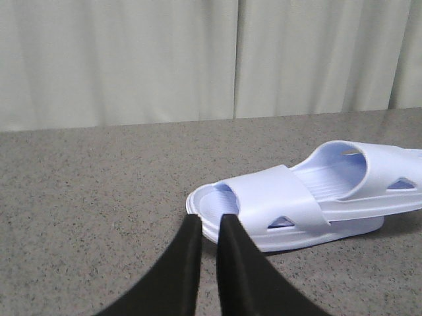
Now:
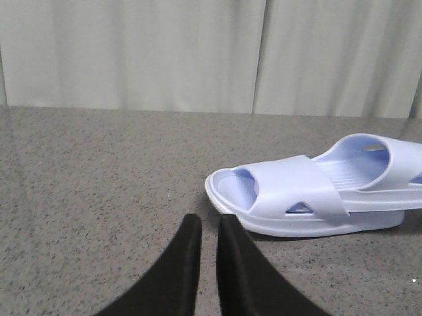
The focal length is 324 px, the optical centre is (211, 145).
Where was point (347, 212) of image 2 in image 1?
[328, 222]
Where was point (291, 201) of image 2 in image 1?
[272, 216]
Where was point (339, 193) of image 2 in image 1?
[318, 204]
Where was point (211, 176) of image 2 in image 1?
[192, 195]
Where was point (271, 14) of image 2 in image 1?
[243, 19]
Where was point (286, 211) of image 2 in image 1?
[268, 226]
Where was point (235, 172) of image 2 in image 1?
[216, 187]
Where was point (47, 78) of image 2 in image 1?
[19, 102]
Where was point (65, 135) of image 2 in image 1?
[42, 160]
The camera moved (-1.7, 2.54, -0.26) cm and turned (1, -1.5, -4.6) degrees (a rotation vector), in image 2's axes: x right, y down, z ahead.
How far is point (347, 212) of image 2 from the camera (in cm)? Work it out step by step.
In image 1: (328, 222)
Lens distortion: small
Without the rotation = (328, 222) rotated by (-1, 1.5, 4.6) degrees = (331, 238)
Shift in y = 238 - 212 = 26 px
Pixels from centre = 238 - 145 = 93 px
Depth = (focal length * move down - pixels from centre * move ahead) / shift = (324 * 2.54 - 93 * (-0.26)) / 26 = (822.96 - (-24.18)) / 26 = 847.14 / 26 = 32.6 cm
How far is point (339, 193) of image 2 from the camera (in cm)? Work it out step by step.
In image 1: (318, 204)
Lens distortion: small
Without the rotation = (318, 204) rotated by (-1, 1.5, 4.6) degrees = (322, 219)
Shift in y = 219 - 193 = 26 px
Pixels from centre = 219 - 145 = 74 px
Depth = (focal length * move down - pixels from centre * move ahead) / shift = (324 * 2.54 - 74 * (-0.26)) / 26 = (822.96 - (-19.24)) / 26 = 842.2 / 26 = 32.4 cm
